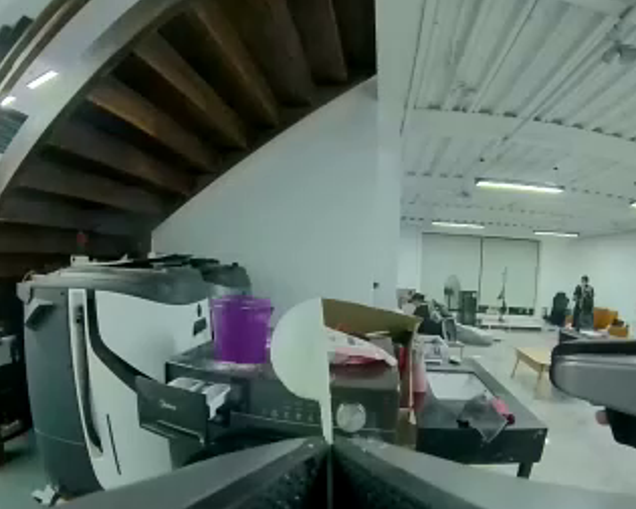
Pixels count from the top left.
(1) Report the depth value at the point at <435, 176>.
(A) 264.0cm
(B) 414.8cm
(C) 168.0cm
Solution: (B) 414.8cm
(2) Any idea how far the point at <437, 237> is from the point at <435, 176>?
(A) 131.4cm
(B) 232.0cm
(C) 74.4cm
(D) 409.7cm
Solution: (A) 131.4cm
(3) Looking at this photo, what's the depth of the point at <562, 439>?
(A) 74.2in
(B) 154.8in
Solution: (A) 74.2in
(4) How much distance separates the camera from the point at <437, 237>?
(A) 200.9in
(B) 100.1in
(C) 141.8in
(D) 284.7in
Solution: (A) 200.9in
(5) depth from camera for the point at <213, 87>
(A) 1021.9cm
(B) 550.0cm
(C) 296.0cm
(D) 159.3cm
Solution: (D) 159.3cm
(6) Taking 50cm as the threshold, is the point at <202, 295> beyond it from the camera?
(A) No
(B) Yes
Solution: (B) Yes
